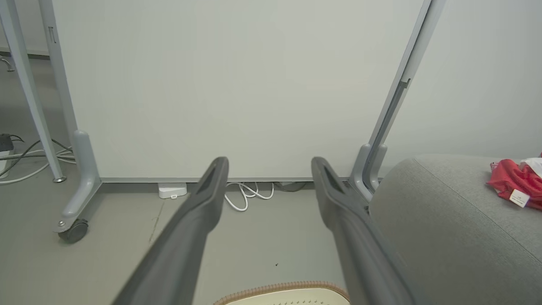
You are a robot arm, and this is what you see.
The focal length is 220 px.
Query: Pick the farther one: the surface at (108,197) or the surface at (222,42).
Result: The surface at (108,197).
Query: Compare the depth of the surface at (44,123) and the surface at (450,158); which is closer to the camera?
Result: The surface at (450,158).
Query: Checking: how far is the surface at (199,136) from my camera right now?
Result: 69.6 centimeters.
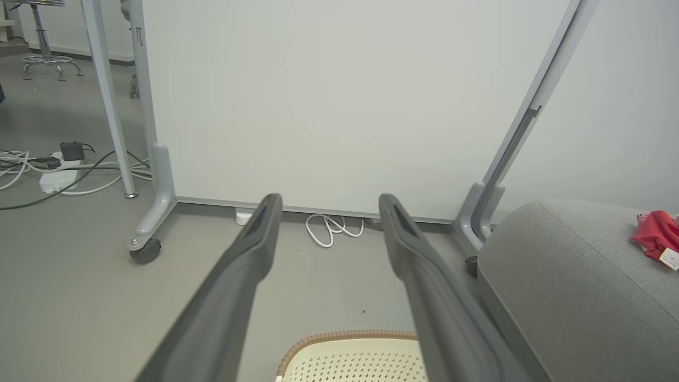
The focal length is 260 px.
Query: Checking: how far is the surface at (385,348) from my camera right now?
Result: 43.1 centimeters.
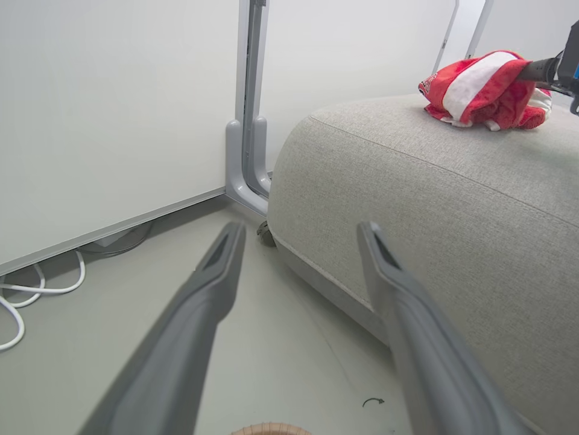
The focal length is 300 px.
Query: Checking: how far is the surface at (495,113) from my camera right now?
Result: 35.6 centimeters.
